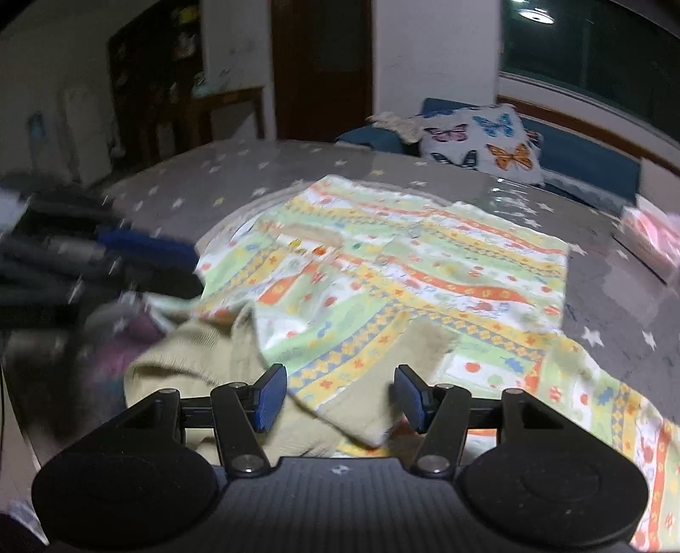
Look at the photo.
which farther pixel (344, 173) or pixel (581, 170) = pixel (581, 170)
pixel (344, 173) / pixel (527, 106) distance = 184 cm
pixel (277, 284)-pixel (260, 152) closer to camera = pixel (277, 284)
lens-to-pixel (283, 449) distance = 14 cm
